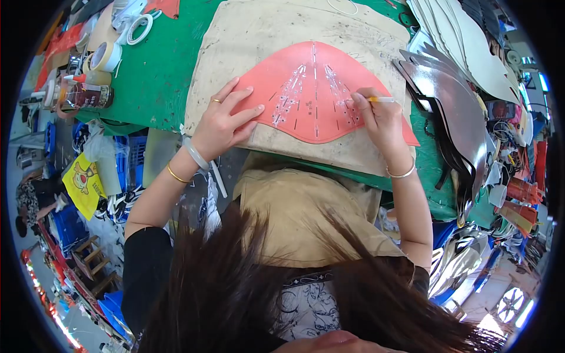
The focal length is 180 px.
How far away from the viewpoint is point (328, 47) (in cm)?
25.2

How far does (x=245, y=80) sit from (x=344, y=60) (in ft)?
0.585

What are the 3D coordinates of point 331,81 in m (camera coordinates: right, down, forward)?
(0.082, -0.163, 0.269)

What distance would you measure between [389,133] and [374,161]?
0.101 meters

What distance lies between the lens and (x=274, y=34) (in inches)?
9.71

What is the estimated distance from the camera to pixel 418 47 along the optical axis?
0.793 feet

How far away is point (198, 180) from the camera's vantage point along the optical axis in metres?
1.014

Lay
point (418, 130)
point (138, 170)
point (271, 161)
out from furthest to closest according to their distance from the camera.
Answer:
1. point (138, 170)
2. point (271, 161)
3. point (418, 130)

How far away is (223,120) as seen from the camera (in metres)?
0.238

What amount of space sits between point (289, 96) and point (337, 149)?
12.0 cm

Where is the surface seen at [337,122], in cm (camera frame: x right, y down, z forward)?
(9.1, -9.3, 28.5)

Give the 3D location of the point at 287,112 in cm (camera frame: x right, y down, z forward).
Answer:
(0.6, -10.7, 28.3)

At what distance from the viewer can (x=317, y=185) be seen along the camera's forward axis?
0.257m

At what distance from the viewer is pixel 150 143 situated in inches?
28.20

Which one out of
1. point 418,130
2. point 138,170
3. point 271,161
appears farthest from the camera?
point 138,170

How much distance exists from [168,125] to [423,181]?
0.580 meters

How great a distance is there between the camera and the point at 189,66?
0.278m

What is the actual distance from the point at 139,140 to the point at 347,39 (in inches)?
35.96

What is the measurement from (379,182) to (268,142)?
23.6cm

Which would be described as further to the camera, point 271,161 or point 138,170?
point 138,170

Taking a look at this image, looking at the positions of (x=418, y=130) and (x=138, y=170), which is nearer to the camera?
(x=418, y=130)

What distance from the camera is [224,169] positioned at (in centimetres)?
102.2
